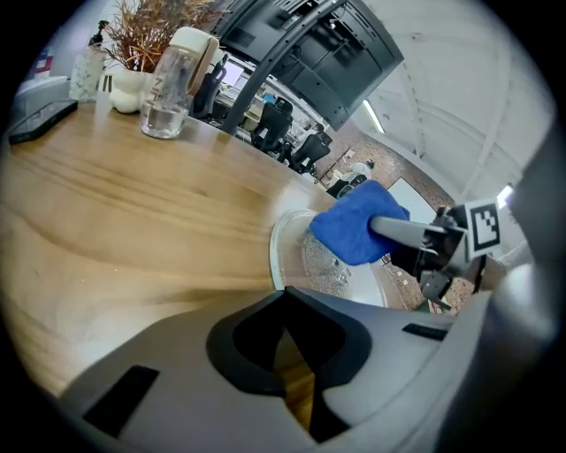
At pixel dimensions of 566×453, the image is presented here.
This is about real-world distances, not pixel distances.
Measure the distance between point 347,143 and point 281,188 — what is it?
185.78 inches

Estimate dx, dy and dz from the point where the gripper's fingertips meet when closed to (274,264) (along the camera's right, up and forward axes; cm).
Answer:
(-1.8, 1.2, 2.1)

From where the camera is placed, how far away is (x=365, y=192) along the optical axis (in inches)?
7.34

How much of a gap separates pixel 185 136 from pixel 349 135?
479.8 cm

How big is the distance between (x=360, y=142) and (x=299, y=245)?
15.933ft

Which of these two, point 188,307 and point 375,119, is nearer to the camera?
point 188,307

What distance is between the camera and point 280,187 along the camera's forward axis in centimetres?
27.4

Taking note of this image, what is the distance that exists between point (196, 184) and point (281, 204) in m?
0.134

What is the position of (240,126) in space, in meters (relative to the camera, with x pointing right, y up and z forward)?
(-0.988, 2.244, 2.556)

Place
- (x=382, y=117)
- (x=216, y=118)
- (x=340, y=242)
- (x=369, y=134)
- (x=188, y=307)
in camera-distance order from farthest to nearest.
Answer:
(x=369, y=134), (x=382, y=117), (x=216, y=118), (x=340, y=242), (x=188, y=307)

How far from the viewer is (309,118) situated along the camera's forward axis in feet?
9.053

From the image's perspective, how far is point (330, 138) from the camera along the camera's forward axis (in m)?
1.935

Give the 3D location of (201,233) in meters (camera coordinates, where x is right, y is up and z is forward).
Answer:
(-0.073, -0.008, 0.106)

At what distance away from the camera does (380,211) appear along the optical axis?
173 millimetres

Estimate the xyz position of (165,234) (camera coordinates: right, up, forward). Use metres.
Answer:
(-0.093, -0.008, 0.084)

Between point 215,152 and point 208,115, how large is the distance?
1618 mm

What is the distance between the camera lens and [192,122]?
0.746 ft

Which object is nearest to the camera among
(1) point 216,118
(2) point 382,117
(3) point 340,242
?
(3) point 340,242

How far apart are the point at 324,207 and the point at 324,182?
4.118m

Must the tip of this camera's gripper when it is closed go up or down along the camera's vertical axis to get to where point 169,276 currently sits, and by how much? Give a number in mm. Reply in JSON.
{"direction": "up", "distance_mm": 18}

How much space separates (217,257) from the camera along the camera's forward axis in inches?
4.04

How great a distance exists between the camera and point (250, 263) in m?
0.119

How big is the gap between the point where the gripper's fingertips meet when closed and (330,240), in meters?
0.107

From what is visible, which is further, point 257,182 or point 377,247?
point 257,182

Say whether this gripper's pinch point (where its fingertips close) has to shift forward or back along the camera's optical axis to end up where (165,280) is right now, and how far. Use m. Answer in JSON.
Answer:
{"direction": "back", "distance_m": 0.043}

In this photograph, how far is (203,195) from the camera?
133 millimetres

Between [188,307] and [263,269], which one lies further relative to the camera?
[263,269]
